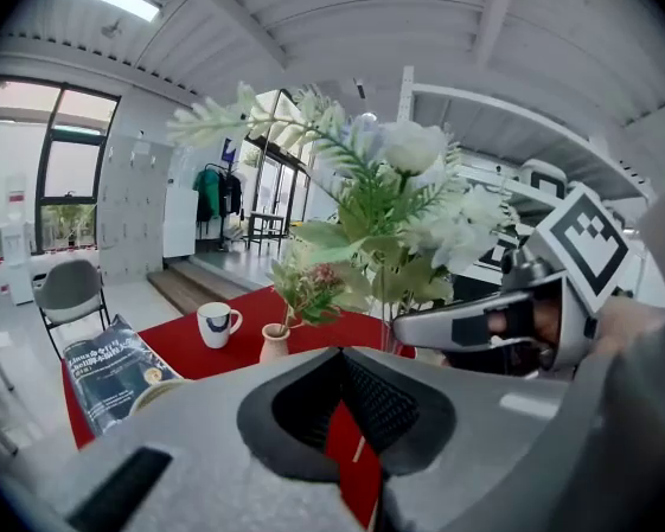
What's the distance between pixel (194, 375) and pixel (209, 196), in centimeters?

Around 331.3 centimeters

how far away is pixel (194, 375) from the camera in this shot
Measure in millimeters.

Around 284 millimeters

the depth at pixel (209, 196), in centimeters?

Around 264.5 centimeters

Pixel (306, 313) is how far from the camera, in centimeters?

Around 28.0 centimeters

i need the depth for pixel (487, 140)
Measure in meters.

Around 0.793 meters

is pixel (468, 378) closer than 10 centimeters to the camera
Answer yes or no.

Yes

